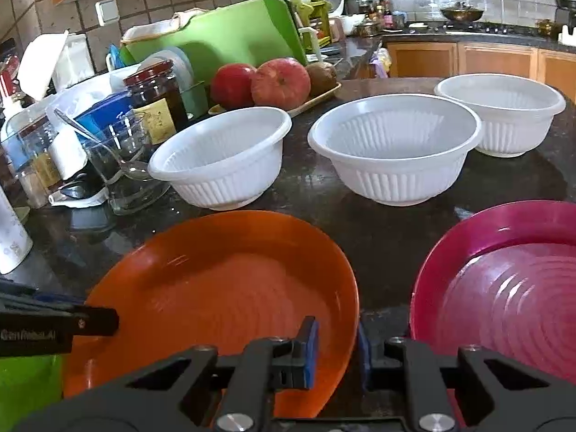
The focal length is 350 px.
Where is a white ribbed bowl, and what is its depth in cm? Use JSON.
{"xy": [397, 149], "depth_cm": 29.4}
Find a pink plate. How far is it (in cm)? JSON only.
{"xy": [564, 288], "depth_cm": 17.0}
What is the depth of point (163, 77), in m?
0.327
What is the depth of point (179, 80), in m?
0.498
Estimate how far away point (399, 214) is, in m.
0.252
